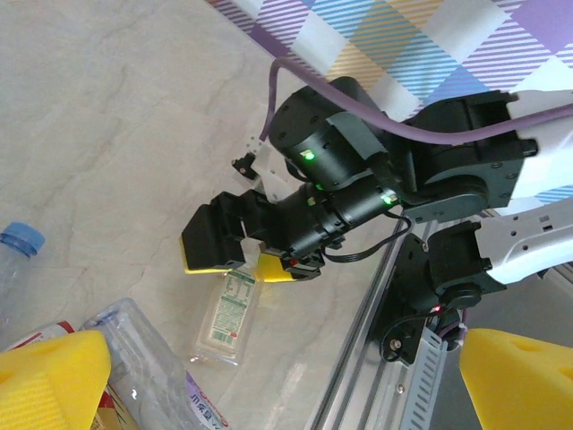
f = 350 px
Question: If a spotlight sweeping sideways lit the green-labelled bottle at (228, 313) first and then the blue-capped bottle at (18, 245), which way was it moving, right or left?
A. left
B. right
Answer: A

Question: After applying np.flipud to the image, which would appear lower, the green-labelled bottle at (228, 313) or the blue-capped bottle at (18, 245)?
A. the blue-capped bottle
B. the green-labelled bottle
Answer: A

Question: If we cropped this photo down to only its left half, would the blue-capped bottle at (18, 245) still be in it?
A. yes
B. no
Answer: A

Question: Which of the blue-capped bottle at (18, 245) or the green-labelled bottle at (228, 313) would a wiper moving upward from the image's bottom border reach sooner?
A. the green-labelled bottle
B. the blue-capped bottle
Answer: A

